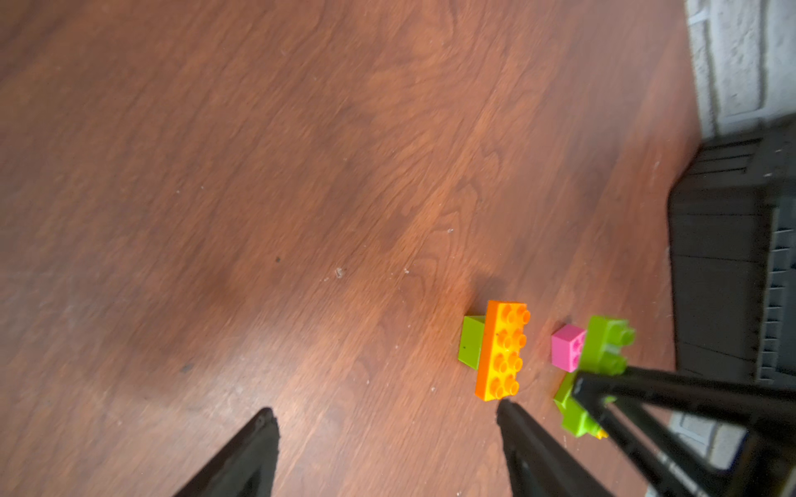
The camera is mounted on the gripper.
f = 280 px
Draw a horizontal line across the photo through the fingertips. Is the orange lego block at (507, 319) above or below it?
Above.
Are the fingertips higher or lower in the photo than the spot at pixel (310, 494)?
Higher.
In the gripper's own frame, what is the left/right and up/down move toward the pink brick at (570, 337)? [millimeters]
Right by 176 millimeters, down by 102 millimeters.
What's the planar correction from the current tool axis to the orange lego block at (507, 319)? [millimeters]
Right by 76 millimeters, down by 30 millimeters.
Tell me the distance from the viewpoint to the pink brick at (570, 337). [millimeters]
274 millimeters.
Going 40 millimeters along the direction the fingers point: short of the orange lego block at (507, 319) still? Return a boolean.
True
